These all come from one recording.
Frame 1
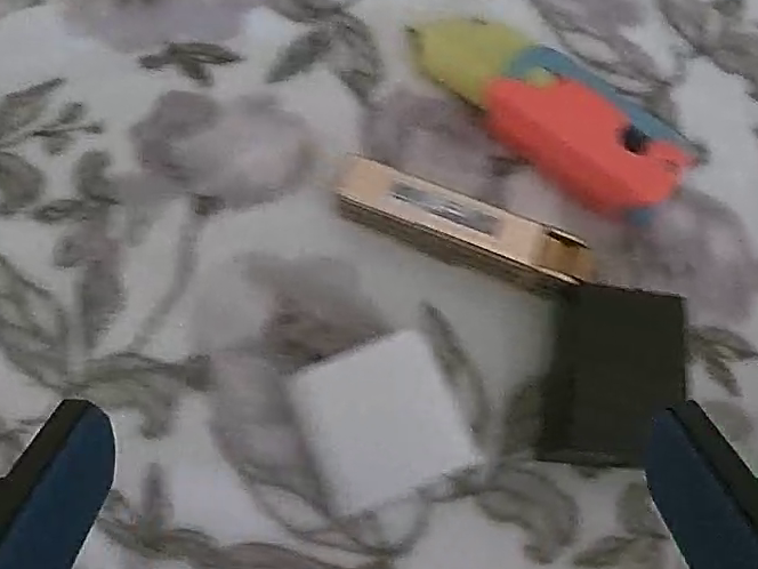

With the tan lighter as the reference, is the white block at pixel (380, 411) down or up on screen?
down

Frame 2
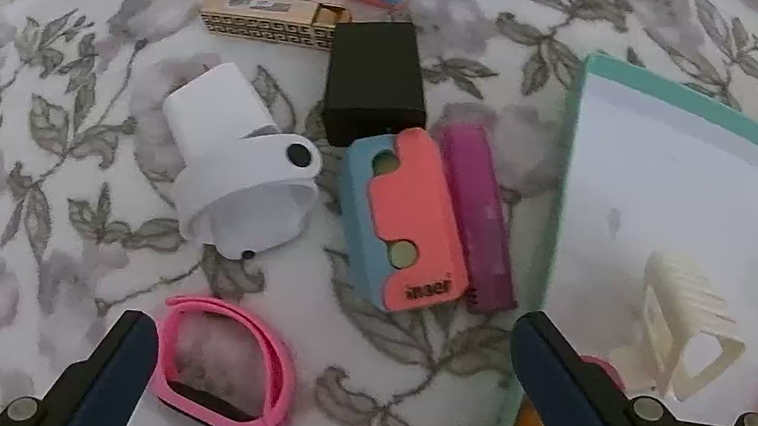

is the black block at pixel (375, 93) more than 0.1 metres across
No.

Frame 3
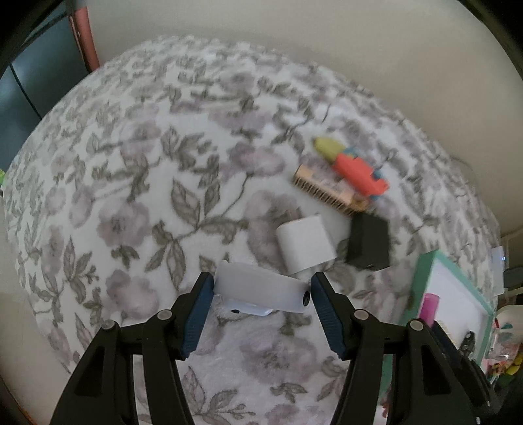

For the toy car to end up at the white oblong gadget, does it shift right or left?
left

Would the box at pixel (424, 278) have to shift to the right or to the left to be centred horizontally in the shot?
left

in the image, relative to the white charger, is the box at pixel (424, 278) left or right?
right

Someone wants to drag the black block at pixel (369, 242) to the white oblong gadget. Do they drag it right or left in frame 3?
left

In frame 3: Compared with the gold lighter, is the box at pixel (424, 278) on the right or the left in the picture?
right

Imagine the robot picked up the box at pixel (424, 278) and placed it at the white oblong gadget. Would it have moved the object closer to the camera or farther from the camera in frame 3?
closer

